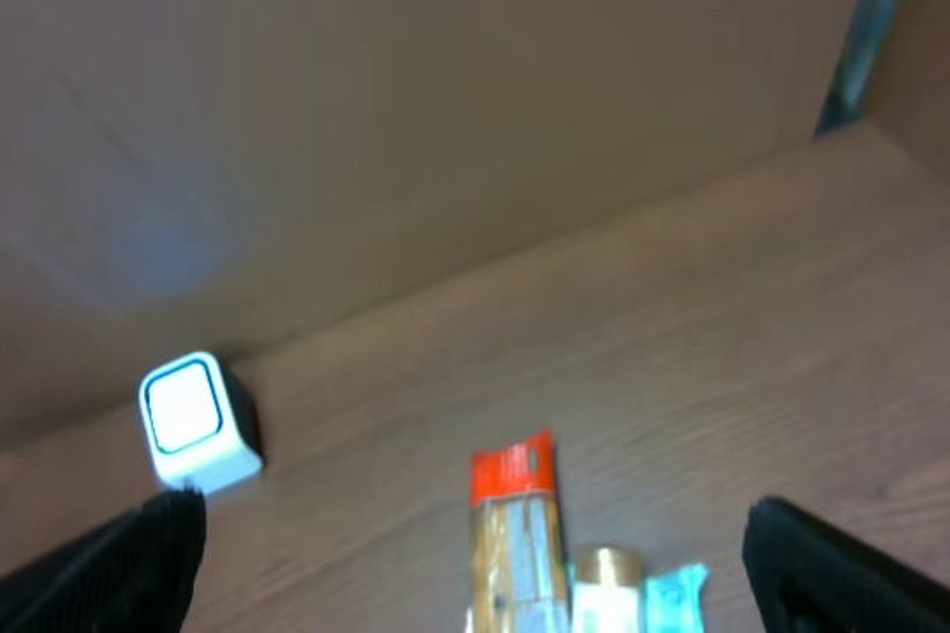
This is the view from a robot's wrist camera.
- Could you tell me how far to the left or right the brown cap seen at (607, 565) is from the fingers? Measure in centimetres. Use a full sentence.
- To be in line with the brown cap seen at (607, 565), the fingertips should slide 9.2cm right.
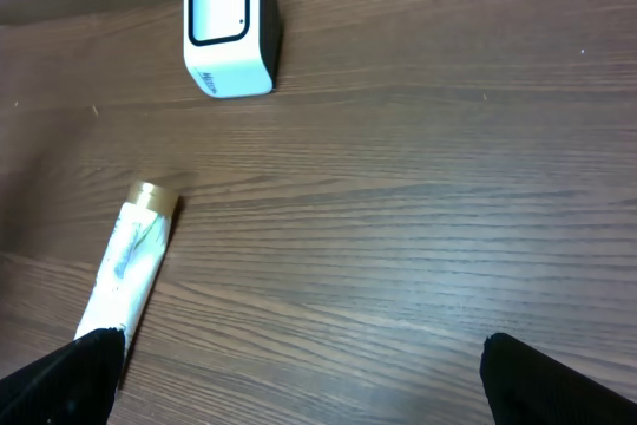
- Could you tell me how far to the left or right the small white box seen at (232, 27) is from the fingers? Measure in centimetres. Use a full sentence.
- To be in line with the small white box seen at (232, 27), the fingertips should slide 7.2cm left.
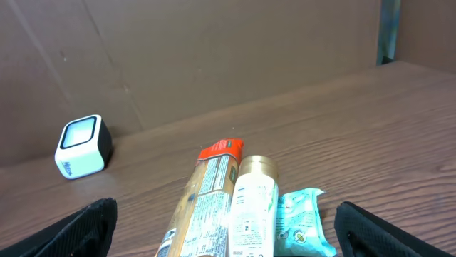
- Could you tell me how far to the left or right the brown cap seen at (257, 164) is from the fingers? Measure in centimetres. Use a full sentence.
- To be in line with the brown cap seen at (257, 164), the fingertips should slide 3.5cm right.
